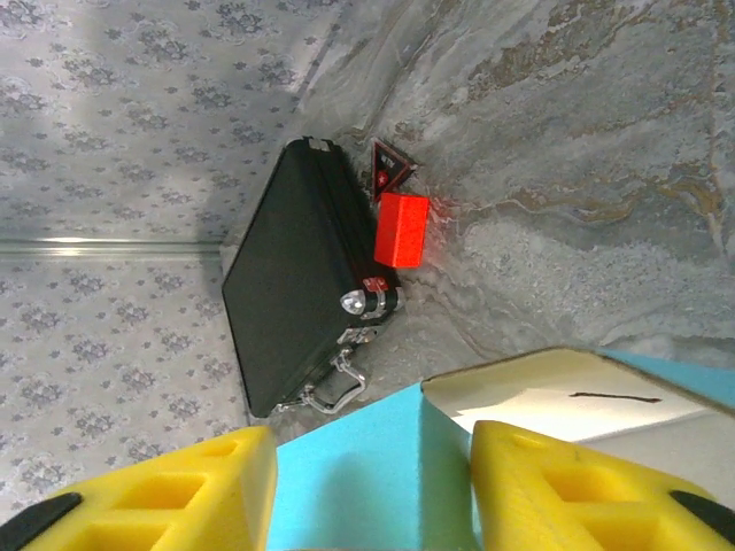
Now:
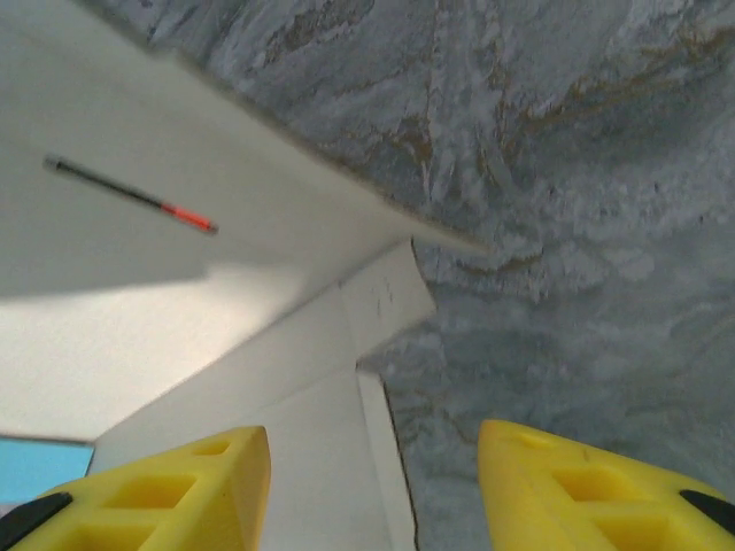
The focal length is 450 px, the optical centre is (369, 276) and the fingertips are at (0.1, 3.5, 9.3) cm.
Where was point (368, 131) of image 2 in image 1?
[624, 176]
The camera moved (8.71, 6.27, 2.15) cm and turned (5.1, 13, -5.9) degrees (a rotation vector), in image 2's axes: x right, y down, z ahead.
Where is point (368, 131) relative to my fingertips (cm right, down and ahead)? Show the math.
In image 1: (624, 176)
Lens distortion: small
Without the rotation = (624, 176) rotated by (-5.1, -13, 5.9) degrees = (506, 244)
Shift in x = 506 - 368 = 138 px
Pixels from centre = 506 - 369 = 137 px
Depth = (focal length * move right - pixels from centre * move ahead) / shift = (450 * 8.71 - 137 * 2.15) / 138 = (3919.5 - 294.55) / 138 = 3624.95 / 138 = 26.3 cm
Right of the camera = (x - centre x) * depth / focal length = (368 - 369) * 26.3 / 450 = -0.1 cm
Down from the camera = (y - centre y) * depth / focal length = (131 - 276) * 26.3 / 450 = -8.5 cm
Offset = (right, down, depth) - fingertips = (-0.1, -8.5, 26.3) - (0.1, 3.5, 9.3) = (-0.2, -12.0, 17.0) cm
Would closing now pinch that exact spot? no
